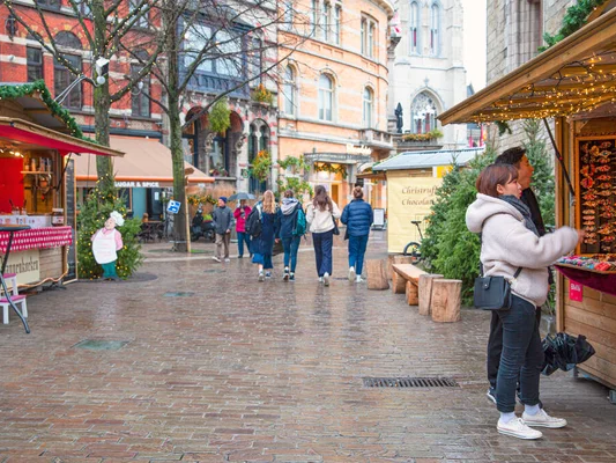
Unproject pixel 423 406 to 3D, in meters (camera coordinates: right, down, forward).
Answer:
(0.86, 1.30, 4.85)

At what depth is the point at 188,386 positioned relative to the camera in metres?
5.34

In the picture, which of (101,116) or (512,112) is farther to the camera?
(101,116)

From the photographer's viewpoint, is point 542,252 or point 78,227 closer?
point 542,252

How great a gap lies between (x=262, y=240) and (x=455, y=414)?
8563mm

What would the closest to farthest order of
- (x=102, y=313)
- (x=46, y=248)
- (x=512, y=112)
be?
(x=512, y=112) → (x=102, y=313) → (x=46, y=248)

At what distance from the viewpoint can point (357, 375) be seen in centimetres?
573

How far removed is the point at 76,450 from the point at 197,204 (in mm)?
21567

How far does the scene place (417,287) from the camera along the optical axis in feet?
31.2

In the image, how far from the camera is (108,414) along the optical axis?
4.58 m

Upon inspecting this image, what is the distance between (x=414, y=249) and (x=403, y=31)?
1767 inches

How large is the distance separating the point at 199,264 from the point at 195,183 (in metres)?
8.03

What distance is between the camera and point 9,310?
29.3 feet

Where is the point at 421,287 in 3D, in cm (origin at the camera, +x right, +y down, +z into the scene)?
(152, 75, 874)

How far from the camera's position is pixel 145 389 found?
5.23 m

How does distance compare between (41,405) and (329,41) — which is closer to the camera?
(41,405)

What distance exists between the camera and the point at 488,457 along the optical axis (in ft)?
12.6

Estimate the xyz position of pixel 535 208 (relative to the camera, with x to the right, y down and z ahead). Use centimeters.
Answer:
(184, -18, 526)

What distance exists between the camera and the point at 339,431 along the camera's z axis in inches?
169

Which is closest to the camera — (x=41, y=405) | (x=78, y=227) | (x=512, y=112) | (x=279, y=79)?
(x=41, y=405)

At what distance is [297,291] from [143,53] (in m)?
17.0

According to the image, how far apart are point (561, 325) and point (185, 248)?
1519 centimetres

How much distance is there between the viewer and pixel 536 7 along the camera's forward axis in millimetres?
13846
